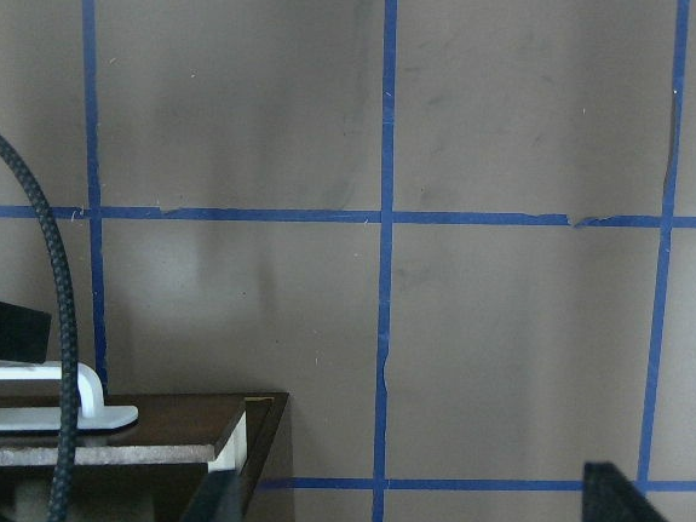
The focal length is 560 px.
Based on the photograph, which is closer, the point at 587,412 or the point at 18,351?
the point at 18,351

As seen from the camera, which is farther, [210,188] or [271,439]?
[210,188]

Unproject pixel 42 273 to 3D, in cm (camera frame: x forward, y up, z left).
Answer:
(48.1, -1.0, 25.8)

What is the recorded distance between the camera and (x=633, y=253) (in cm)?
47.3

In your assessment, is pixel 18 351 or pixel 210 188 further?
pixel 210 188

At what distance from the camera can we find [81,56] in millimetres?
459

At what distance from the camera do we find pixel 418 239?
0.474 m

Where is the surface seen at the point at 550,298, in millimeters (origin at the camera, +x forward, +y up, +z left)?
(479, -32, -174)

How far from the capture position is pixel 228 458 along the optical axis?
32.7 centimetres

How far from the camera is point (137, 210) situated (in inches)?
18.66

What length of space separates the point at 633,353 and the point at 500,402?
0.124m

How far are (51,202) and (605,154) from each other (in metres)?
0.462

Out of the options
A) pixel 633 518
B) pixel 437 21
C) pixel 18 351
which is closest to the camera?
pixel 633 518

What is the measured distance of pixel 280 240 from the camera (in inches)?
18.72

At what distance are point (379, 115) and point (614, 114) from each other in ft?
0.636

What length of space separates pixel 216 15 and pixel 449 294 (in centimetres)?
29.7

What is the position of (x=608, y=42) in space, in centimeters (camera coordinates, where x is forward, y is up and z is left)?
(45.3, 17.7, -21.1)

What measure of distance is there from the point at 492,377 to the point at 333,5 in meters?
0.337

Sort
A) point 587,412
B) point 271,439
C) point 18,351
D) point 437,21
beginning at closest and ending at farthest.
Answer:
point 18,351 → point 271,439 → point 437,21 → point 587,412

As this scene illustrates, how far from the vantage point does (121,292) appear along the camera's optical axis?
1.583 feet

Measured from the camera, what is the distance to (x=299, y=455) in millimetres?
498

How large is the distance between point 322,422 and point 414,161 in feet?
0.784

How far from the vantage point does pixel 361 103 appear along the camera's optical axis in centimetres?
46.1
